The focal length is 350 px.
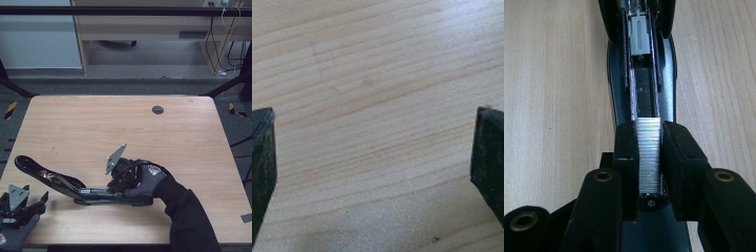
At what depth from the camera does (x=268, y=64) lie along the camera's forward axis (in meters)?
0.183

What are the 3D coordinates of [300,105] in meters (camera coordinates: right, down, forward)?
(-0.038, -0.010, 0.165)

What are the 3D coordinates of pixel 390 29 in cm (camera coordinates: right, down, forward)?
(0.7, -5.6, 19.8)

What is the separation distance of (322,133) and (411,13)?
0.098 m

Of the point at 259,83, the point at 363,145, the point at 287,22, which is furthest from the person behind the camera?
the point at 287,22

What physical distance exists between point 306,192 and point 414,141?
0.051m

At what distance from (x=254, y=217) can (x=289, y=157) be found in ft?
0.219

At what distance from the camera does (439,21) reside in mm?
201

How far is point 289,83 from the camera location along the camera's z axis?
174 mm

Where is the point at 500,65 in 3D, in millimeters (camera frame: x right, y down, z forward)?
(60, -30, 178)

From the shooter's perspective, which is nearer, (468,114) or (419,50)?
(468,114)

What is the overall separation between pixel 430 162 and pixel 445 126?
20 mm

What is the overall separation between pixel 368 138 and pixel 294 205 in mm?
43

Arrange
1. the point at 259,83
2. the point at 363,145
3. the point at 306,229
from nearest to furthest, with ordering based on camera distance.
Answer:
the point at 306,229 < the point at 363,145 < the point at 259,83

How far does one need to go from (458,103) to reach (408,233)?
0.218 ft

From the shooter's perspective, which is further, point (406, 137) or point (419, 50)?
point (419, 50)

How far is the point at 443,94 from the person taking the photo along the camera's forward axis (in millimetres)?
168

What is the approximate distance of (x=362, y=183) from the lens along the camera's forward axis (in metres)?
0.140

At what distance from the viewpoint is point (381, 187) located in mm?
139

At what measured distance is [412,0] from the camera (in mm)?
214

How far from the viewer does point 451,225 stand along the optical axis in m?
0.130

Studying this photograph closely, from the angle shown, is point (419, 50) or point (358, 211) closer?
point (358, 211)

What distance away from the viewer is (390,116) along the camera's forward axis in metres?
0.160
